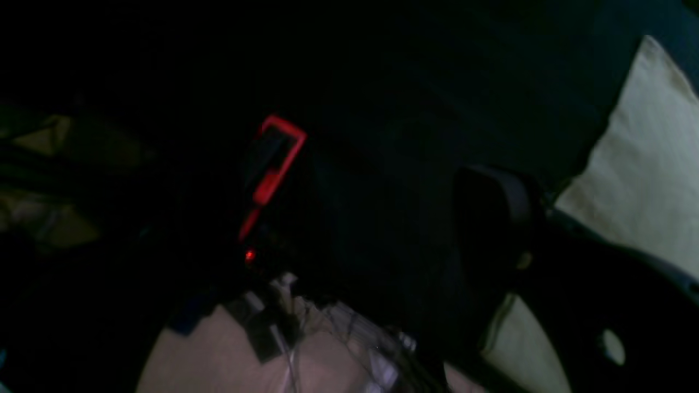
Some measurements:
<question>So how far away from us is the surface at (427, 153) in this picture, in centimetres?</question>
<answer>22.0</answer>
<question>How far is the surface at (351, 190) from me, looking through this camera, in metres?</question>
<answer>0.208</answer>
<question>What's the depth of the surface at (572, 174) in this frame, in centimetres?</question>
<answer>23.4</answer>
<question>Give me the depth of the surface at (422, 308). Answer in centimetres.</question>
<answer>20.3</answer>
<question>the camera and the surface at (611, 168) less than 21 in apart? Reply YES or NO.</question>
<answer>YES.</answer>
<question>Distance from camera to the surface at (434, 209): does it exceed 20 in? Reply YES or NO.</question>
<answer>NO.</answer>
